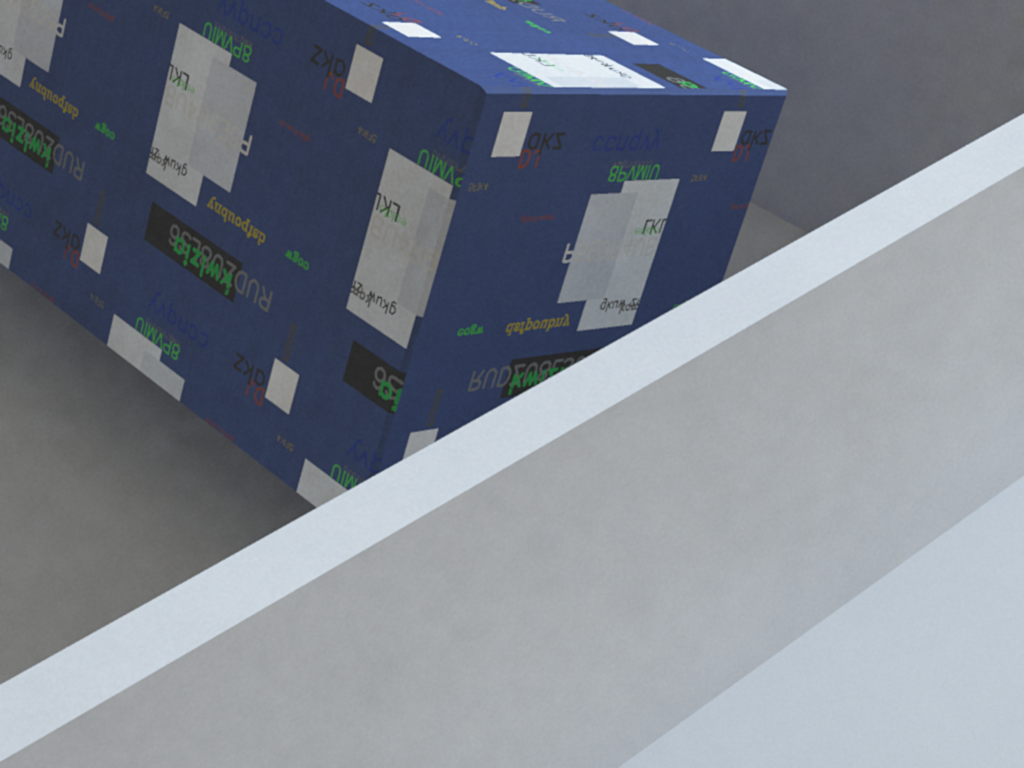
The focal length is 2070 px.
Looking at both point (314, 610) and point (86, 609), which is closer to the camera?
point (314, 610)

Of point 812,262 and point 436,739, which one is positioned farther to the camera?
point 812,262

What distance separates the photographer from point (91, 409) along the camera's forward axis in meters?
0.39

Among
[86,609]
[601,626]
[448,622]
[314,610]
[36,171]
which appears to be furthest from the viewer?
[36,171]

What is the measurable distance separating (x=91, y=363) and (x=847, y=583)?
151 millimetres

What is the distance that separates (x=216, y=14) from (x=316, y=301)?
5.0cm

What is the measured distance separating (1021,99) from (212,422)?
0.16m

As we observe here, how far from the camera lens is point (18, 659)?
1.104 ft

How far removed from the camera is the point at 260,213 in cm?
33.0

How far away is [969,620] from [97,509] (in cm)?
15.3

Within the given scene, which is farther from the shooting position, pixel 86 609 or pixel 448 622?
pixel 86 609

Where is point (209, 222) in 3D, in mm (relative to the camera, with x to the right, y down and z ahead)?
(-49, -26, 338)

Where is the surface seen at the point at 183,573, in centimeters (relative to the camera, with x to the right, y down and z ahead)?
(-5.6, 3.2, 35.3)

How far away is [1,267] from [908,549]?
19.3 cm

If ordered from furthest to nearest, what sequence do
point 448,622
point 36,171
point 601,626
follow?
point 36,171, point 601,626, point 448,622

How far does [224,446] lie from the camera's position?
38.1 cm

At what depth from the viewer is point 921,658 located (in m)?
0.34

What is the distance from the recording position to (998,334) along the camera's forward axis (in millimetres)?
348

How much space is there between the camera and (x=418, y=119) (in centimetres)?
30.4

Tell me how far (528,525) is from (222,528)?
0.338ft

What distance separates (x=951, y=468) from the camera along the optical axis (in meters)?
0.36

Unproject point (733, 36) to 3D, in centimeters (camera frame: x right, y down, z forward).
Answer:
(4.6, -7.3, 43.4)

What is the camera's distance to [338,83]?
0.32m
